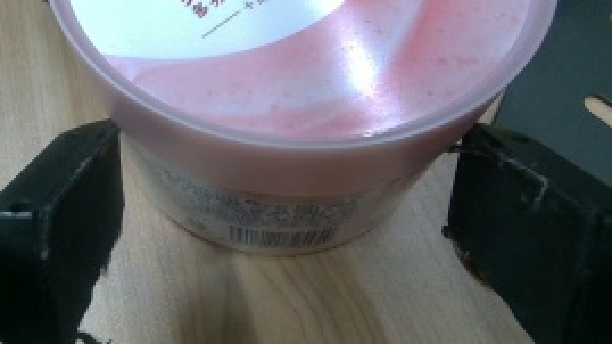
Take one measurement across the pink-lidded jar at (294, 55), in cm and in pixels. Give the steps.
True size ≈ 6.5 cm
Endpoints: (78, 55), (531, 55)
Size in the image = 531 - 78 = 453 px
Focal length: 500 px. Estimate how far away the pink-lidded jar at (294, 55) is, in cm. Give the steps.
Distance from the camera = focal length · true size / size in the image = 500 · 6.5 / 453 = 7.2 cm
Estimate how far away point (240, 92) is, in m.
0.068
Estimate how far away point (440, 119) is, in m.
0.067
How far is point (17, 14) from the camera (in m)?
0.177
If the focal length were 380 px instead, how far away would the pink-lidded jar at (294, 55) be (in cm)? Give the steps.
Distance from the camera = focal length · true size / size in the image = 380 · 6.5 / 453 = 5.5 cm
